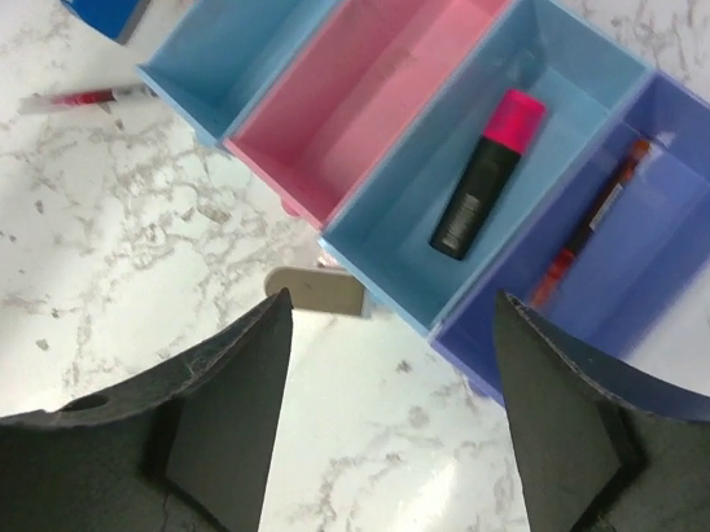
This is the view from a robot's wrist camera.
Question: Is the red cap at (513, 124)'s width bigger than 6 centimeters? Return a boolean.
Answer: false

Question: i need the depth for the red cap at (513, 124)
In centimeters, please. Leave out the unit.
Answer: 29

